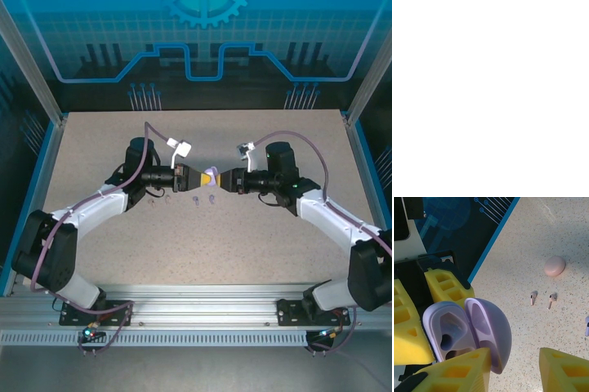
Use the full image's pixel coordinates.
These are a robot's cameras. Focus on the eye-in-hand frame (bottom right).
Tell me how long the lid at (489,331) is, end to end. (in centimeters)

roughly 4.1 centimeters

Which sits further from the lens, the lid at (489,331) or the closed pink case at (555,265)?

the closed pink case

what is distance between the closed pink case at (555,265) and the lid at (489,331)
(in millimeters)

roughly 297 millimeters

